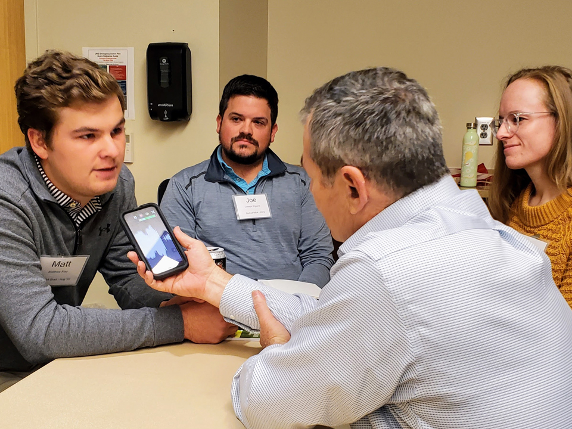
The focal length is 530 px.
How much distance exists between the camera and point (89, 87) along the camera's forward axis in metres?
1.38

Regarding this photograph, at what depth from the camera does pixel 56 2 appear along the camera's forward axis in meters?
2.94

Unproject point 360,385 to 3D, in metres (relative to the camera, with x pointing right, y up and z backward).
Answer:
(0.12, -0.26, -0.82)

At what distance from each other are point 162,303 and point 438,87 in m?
2.49

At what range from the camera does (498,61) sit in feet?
10.5

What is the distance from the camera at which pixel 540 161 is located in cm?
173

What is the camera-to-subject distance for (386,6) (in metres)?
3.31

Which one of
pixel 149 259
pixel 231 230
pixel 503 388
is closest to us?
pixel 503 388

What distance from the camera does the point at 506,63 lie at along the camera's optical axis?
3.20m

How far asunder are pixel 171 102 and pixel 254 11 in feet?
2.92

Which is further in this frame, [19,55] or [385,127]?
[19,55]

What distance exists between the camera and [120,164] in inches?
60.2

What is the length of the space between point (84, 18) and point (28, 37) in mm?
373

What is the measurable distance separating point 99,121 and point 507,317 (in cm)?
111

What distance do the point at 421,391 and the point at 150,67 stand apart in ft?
8.03

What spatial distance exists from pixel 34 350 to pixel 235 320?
0.46m

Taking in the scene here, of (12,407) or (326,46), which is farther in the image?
(326,46)

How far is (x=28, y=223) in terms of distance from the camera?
1.32m

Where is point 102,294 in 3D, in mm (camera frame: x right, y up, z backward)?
(-1111, -481, -3163)

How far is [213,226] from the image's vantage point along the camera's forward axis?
8.11 ft

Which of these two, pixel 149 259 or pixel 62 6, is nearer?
pixel 149 259

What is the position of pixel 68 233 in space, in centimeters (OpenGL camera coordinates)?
(-62, -5, -149)

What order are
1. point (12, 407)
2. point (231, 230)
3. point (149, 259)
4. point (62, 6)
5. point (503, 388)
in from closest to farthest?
1. point (503, 388)
2. point (12, 407)
3. point (149, 259)
4. point (231, 230)
5. point (62, 6)
